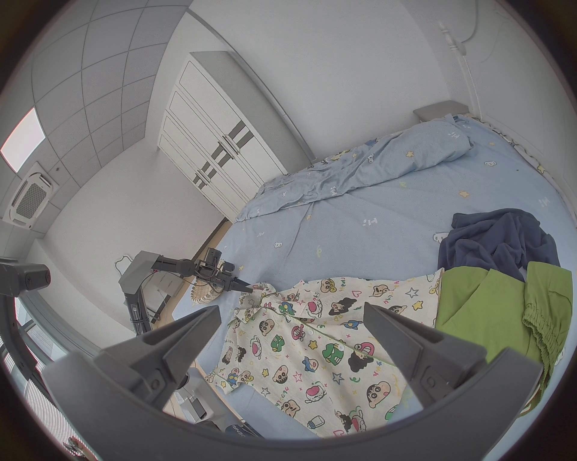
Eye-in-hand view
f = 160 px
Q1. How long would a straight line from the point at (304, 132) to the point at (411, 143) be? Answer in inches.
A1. 50.4 inches

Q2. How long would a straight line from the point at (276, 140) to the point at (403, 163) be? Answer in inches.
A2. 46.8 inches

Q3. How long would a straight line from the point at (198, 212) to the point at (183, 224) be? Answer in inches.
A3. 17.2 inches

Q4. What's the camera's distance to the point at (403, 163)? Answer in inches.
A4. 19.9 inches

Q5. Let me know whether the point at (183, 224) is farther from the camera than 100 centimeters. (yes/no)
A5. yes

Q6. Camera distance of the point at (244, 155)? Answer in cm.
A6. 143.8 centimeters

